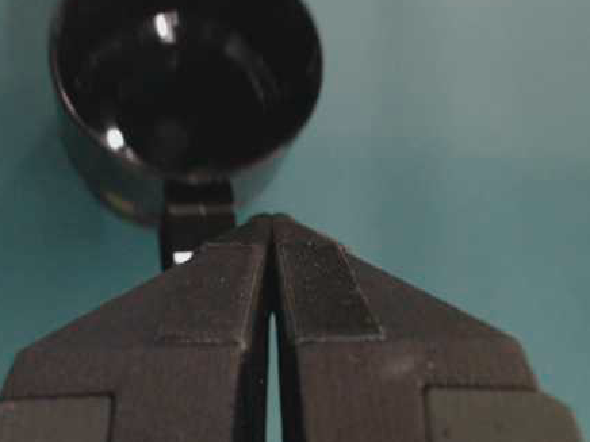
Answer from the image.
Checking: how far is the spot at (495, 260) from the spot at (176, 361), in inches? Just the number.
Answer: 8.7
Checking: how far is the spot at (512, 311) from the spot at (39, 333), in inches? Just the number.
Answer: 6.1
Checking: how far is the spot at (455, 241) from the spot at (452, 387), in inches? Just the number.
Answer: 8.3
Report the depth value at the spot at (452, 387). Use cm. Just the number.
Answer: 9.1
